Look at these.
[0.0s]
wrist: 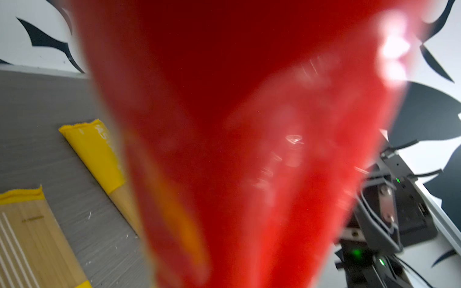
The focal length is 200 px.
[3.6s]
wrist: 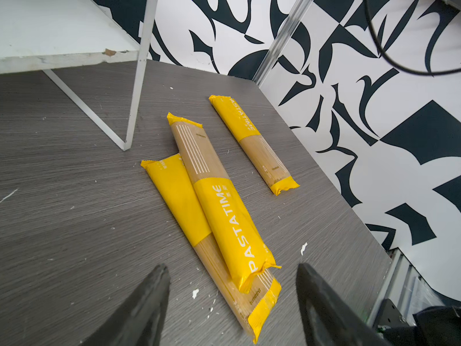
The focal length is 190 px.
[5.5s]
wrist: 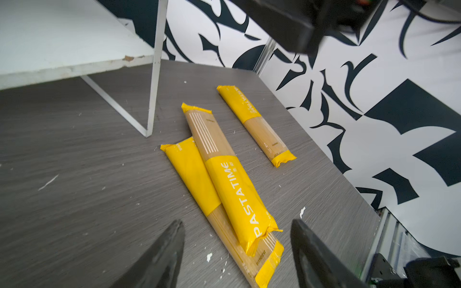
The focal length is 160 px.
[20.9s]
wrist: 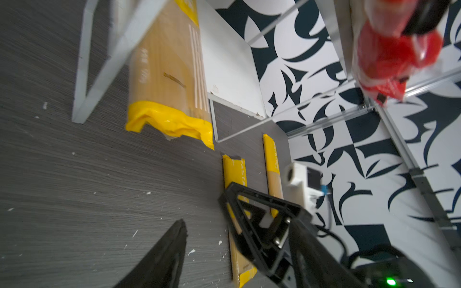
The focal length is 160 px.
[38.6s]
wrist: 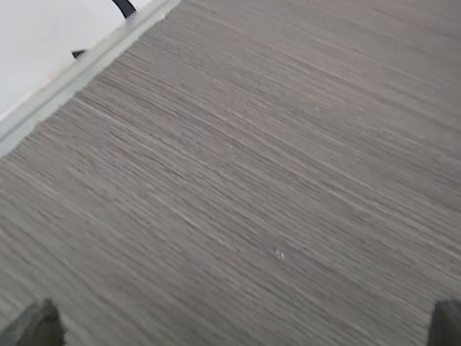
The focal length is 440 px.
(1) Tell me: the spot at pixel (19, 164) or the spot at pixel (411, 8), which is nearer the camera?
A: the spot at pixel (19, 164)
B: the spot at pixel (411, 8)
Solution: A
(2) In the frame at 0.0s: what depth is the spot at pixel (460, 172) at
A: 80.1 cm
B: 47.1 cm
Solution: B
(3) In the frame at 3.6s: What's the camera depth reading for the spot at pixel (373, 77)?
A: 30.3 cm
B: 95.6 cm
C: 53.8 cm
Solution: C
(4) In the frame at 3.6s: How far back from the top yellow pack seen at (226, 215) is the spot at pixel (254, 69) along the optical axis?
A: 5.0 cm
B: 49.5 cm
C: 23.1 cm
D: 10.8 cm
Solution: B
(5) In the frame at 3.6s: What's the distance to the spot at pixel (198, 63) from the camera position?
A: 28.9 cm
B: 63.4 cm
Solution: B
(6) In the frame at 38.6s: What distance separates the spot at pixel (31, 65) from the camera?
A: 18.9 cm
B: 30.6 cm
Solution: B
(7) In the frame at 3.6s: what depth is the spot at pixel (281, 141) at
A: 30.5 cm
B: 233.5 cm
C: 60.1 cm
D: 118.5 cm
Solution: C
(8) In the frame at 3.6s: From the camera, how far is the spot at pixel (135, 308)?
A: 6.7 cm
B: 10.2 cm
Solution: A
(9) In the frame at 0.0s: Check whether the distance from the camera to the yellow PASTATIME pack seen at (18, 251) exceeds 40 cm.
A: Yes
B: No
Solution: B
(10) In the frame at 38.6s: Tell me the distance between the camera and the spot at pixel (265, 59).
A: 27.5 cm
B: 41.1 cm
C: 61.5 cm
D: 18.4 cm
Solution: A
